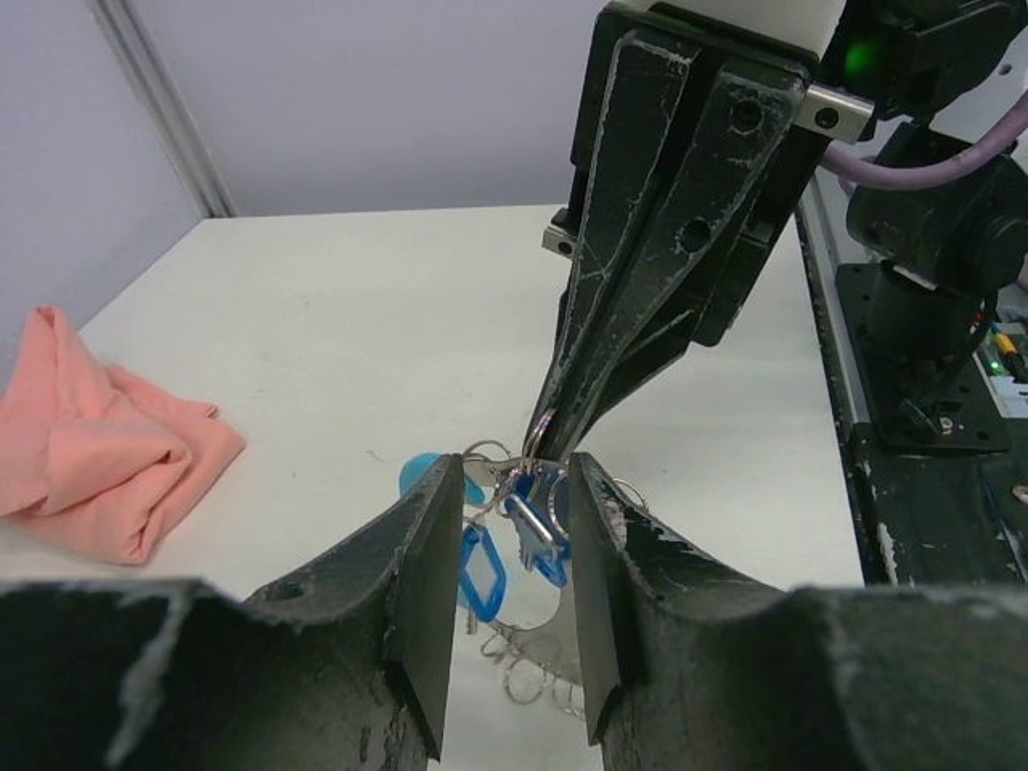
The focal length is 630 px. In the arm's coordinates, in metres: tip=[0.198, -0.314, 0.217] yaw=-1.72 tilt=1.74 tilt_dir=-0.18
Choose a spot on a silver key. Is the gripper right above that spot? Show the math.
Silver key: pixel (538, 522)
Going straight down, the gripper lands at: (602, 762)
Gap right in the image ≈ -0.001 m
Gap up in the image ≈ 0.014 m
Image right, in the arm's axes = (cos(yaw), sin(yaw)) = (cos(-1.72), sin(-1.72)) = (-0.149, -0.989)
Image up, in the arm's axes = (-sin(yaw), cos(yaw)) = (0.989, -0.149)
Move = gap right × image right + gap up × image up = -0.001 × (-0.149, -0.989) + 0.014 × (0.989, -0.149) = (0.014, -0.001) m
Target = tip + move = (0.198, -0.314) + (0.014, -0.001) = (0.212, -0.315) m
Length of the move = √(0.014² + (-0.001)²) = 0.014 m
Lined up (within 0.02 m)? 0.014 < 0.02, so yes
